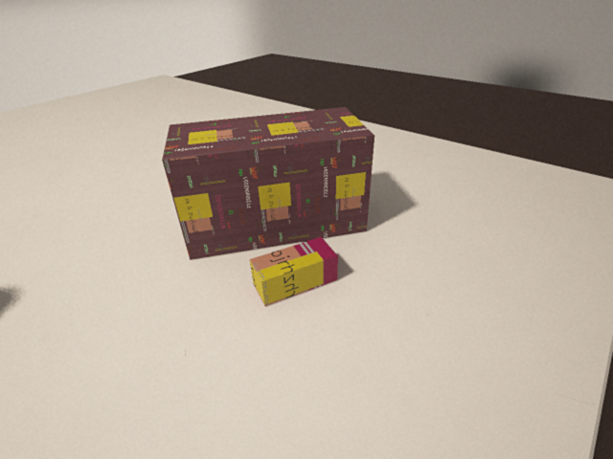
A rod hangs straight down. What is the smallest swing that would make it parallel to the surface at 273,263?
90 degrees.
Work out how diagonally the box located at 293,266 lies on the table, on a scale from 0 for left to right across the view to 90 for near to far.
26 degrees.
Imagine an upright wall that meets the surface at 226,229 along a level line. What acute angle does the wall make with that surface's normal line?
90 degrees.
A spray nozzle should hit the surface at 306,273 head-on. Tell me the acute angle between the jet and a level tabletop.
0 degrees.
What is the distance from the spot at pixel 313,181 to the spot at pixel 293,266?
2.9 inches.
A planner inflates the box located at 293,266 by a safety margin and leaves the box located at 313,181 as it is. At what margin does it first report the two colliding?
1.1 inches.
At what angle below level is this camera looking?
36 degrees.
